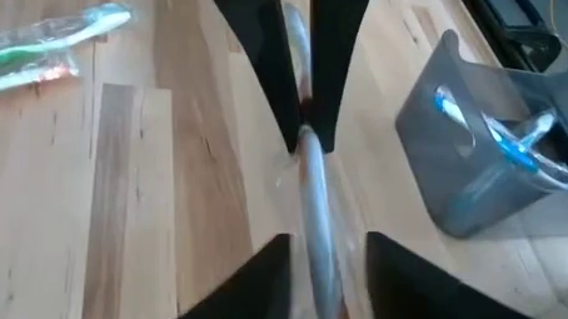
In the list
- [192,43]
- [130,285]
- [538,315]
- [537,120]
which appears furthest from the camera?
[537,120]

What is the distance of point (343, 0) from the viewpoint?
113 mm

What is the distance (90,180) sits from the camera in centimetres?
23.5

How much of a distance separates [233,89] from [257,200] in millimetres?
97

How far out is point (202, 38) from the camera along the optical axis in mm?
335

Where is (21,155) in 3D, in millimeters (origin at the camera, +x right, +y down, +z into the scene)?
(-147, -2, 231)

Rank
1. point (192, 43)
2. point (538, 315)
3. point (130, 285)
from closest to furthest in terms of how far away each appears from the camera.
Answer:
point (130, 285) → point (538, 315) → point (192, 43)

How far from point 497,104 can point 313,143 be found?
312 millimetres

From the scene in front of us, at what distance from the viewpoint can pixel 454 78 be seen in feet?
0.901

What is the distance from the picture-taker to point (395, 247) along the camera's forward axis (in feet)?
0.304

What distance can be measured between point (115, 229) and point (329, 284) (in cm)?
15.6

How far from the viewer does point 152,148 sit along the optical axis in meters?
0.260

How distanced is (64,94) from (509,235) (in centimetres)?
33.6

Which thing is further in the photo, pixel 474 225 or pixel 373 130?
pixel 373 130

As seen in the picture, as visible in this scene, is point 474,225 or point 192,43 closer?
point 474,225

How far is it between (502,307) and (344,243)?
0.199 meters

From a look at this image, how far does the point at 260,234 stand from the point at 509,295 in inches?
7.18

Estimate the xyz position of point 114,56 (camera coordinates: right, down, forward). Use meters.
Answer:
(-0.120, -0.073, 0.295)

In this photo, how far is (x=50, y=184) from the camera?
0.743 feet

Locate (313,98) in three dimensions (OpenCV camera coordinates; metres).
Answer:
(0.010, -0.019, 0.131)

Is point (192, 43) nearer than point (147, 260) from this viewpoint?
No

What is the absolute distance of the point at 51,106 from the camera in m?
0.256

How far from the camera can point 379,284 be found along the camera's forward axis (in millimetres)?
88
